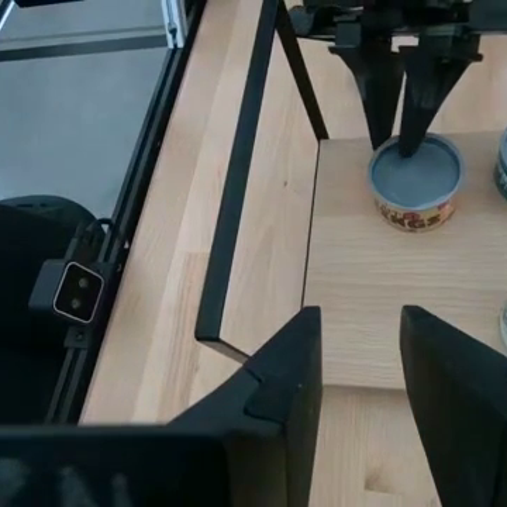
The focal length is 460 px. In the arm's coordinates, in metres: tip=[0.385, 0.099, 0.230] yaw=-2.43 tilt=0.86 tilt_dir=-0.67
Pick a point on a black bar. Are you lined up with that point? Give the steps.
Black bar: at (216, 286)
Spot straight below the gripper: (413, 437)
Error right in the picture: about -0.069 m
Error up in the picture: about 0.042 m
Picture right, in the arm's axes = (cos(yaw), sin(yaw)) = (cos(-2.43), sin(-2.43)) = (-0.757, -0.653)
Picture up, in the arm's axes = (-sin(yaw), cos(yaw)) = (0.653, -0.757)
Move = error right * picture right + error up * picture up = -0.069 * (-0.757, -0.653) + 0.042 * (0.653, -0.757) = (0.080, 0.013) m
New position = tip + move = (0.385, 0.099) + (0.080, 0.013) = (0.465, 0.112) m
Distance to move = sqrt(0.080^2 + 0.013^2) = 0.081 m
Lined up (within 0.02 m)? 0.081 >= 0.02, so no
